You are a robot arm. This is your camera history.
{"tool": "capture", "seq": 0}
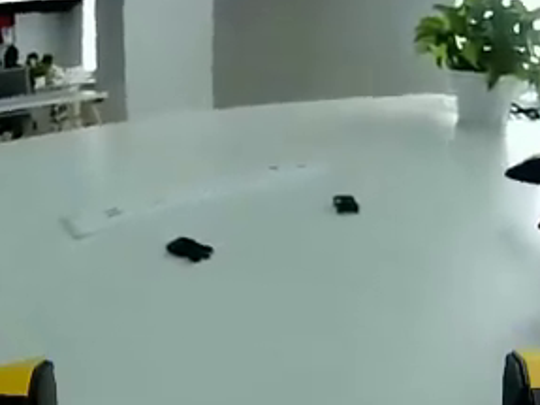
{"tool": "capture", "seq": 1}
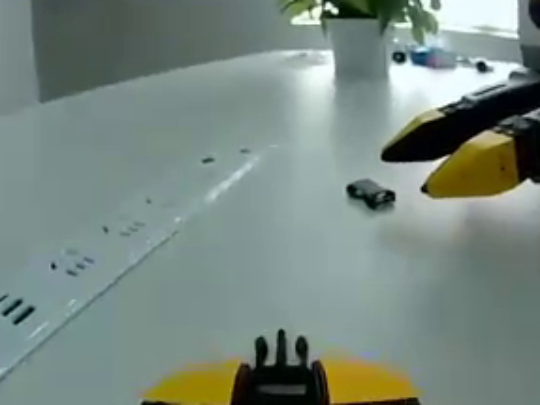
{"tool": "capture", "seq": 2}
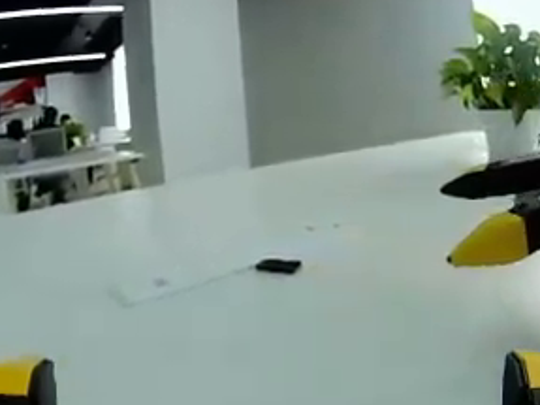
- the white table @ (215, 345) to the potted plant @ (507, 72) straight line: 3 feet
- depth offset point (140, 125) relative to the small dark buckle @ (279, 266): 7 feet
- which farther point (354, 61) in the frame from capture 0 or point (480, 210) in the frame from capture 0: Point (354, 61) in the frame from capture 0
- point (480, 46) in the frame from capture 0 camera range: 2 feet
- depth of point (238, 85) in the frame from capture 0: 11 feet
